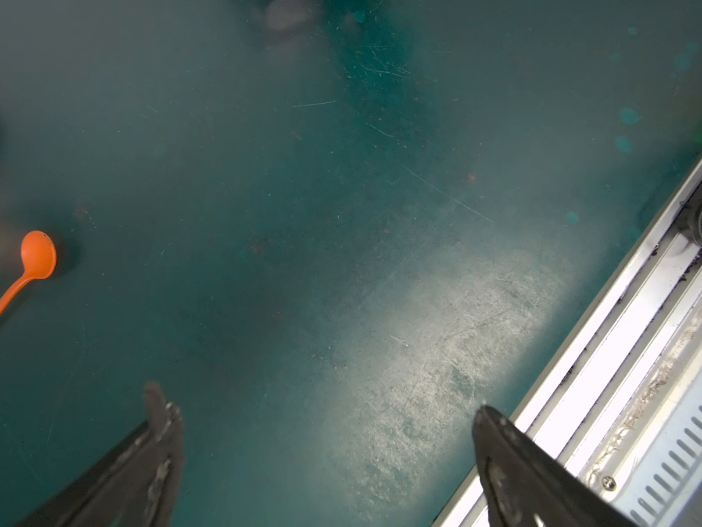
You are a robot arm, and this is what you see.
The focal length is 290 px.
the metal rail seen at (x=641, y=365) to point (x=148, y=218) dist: 45.7 cm
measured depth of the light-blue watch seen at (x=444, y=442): no light-blue watch visible
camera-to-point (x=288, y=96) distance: 29.0 cm
